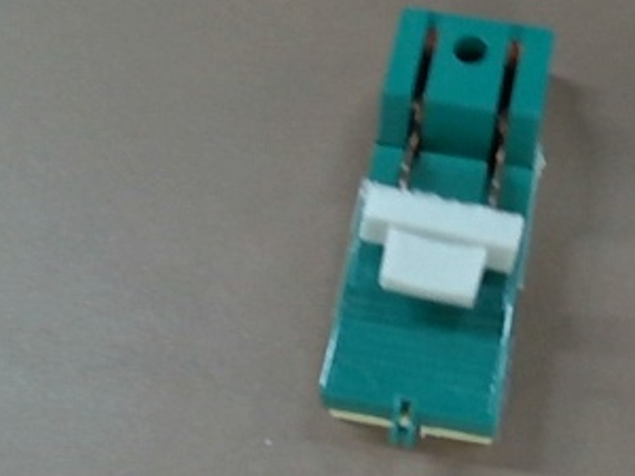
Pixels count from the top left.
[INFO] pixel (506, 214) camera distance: 7 in.
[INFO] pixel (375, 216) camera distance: 8 in.
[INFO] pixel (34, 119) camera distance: 11 in.
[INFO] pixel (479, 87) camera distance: 8 in.
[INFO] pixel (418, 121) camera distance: 8 in.
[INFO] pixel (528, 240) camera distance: 9 in.
